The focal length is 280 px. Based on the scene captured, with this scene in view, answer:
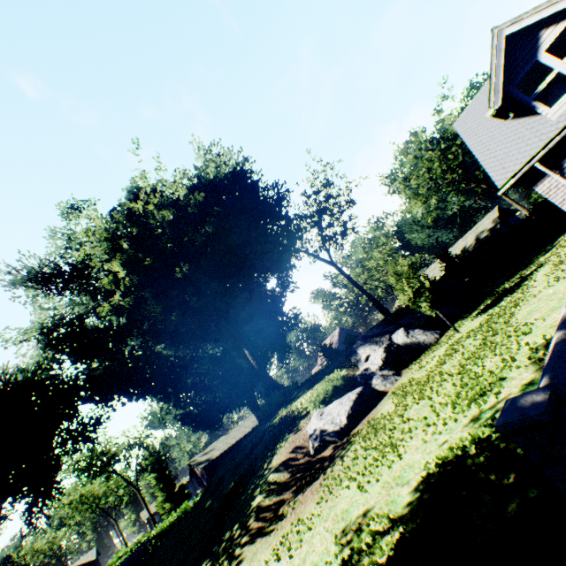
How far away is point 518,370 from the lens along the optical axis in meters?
5.85

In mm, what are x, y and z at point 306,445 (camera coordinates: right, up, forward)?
(1077, -7455, 13000)

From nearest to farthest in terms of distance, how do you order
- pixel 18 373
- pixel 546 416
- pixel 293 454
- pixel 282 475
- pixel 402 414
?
1. pixel 546 416
2. pixel 402 414
3. pixel 282 475
4. pixel 293 454
5. pixel 18 373

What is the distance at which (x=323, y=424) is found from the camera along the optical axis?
42.8 ft

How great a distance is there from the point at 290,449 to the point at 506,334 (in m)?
10.0

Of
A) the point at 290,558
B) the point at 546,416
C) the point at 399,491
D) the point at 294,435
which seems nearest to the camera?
the point at 546,416

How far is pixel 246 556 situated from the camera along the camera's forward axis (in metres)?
7.68

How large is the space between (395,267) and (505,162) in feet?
23.3

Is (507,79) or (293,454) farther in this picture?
(293,454)

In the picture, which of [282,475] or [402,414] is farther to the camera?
[282,475]

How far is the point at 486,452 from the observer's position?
13.3ft

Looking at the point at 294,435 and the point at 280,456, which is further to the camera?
the point at 294,435

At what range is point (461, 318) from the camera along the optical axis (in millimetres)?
17672

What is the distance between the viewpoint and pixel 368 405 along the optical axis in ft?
43.6

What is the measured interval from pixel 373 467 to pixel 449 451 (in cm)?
257

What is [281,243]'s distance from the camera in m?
34.0

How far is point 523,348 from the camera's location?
668cm

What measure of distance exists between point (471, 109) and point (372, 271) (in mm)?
58319

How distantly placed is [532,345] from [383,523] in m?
5.13

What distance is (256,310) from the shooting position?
37.0 m

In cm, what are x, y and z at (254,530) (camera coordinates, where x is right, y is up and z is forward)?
(-90, -777, 890)

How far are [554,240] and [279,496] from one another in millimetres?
22519

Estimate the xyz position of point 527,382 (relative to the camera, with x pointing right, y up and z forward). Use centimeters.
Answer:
(451, -184, 522)
